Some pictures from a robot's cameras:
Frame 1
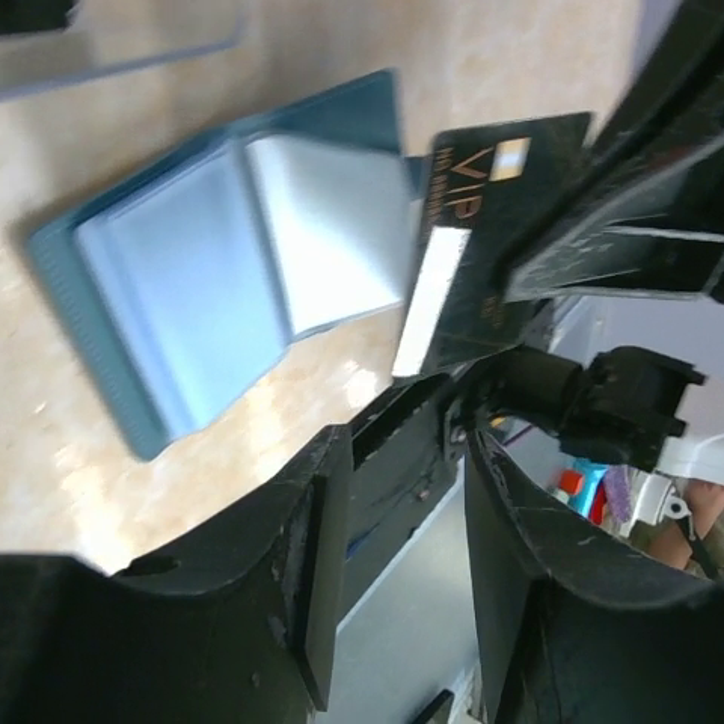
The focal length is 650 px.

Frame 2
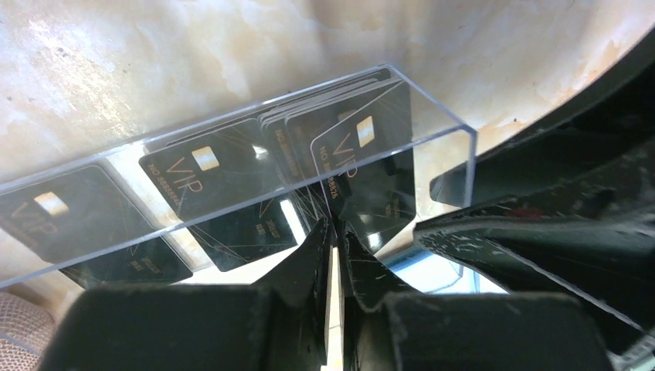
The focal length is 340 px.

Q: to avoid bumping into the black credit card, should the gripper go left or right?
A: Right
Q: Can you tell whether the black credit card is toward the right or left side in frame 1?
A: Right
